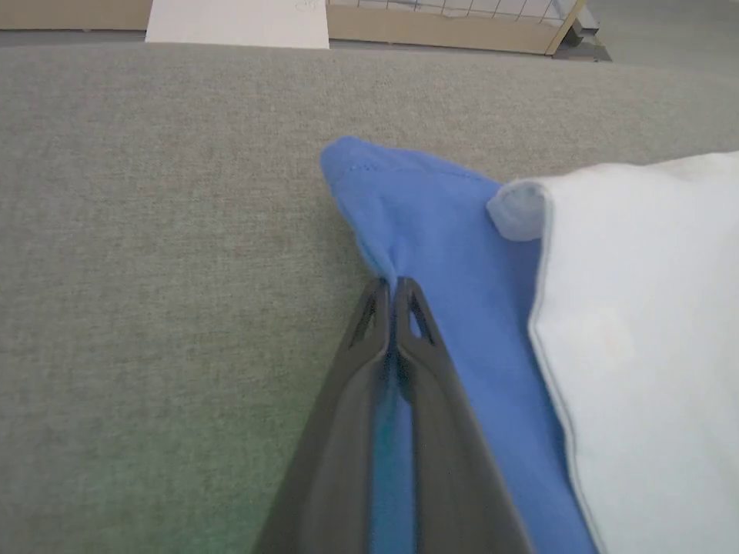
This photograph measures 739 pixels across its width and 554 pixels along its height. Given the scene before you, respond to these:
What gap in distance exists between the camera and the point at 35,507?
0.295 feet

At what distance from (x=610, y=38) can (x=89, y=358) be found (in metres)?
1.066

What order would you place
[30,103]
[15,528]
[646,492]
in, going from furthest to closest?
[30,103] > [646,492] > [15,528]

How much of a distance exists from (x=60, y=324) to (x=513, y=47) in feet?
2.718

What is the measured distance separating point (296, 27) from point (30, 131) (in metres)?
0.424

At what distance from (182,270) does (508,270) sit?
0.106 meters

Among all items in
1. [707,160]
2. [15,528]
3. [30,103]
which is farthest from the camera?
[707,160]

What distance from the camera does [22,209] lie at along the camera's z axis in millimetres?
118

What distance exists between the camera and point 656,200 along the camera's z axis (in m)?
0.142

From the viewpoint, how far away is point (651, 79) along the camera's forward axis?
0.629ft

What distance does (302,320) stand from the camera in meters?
0.111

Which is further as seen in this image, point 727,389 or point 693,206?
point 693,206

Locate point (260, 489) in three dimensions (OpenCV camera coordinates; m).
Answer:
(-0.027, 0.053, 0.095)

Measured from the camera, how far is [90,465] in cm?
9.4

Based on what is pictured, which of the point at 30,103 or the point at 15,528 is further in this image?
the point at 30,103

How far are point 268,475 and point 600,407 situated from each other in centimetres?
10.1

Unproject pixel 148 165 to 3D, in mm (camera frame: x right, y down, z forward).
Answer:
(-75, -38, 128)

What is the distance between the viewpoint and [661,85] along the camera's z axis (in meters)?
0.190

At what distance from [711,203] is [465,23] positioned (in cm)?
64.1

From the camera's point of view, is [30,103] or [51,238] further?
[30,103]

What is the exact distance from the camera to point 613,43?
2.535 feet

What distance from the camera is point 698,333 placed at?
0.416 feet

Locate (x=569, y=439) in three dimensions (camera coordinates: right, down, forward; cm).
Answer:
(6.0, 4.9, 11.2)
